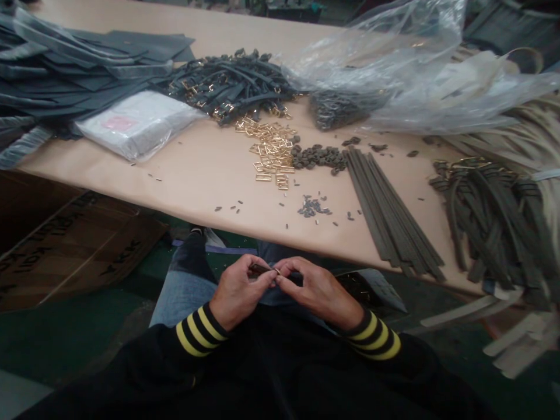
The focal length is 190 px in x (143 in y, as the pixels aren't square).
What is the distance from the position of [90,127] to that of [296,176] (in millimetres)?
422

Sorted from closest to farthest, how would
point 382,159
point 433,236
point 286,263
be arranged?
point 286,263 → point 433,236 → point 382,159

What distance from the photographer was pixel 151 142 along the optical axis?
1.098ft

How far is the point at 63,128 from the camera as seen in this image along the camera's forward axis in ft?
1.017

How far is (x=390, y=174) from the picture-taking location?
429 mm

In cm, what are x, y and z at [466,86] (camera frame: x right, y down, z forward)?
(33.4, -30.4, 43.1)

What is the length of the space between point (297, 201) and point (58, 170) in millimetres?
455

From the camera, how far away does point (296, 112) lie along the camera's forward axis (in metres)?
0.503

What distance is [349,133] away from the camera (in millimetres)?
481

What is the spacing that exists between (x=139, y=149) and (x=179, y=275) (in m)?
0.421

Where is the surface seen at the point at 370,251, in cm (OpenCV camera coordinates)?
(13.5, 8.6, 32.0)

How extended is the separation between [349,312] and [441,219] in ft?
0.951

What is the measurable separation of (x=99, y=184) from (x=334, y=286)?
0.435m

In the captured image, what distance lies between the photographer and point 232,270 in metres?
0.223

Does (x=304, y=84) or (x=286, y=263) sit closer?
(x=286, y=263)

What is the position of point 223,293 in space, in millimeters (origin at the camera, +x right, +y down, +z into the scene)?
(-67, 131, 206)

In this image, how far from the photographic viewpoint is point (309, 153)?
1.334 feet

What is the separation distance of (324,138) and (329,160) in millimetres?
95

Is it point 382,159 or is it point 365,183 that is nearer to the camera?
point 365,183

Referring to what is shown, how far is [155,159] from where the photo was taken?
0.335 meters

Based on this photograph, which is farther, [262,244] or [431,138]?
[431,138]

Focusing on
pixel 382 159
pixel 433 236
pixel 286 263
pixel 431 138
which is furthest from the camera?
pixel 431 138

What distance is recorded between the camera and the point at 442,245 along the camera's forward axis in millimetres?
352
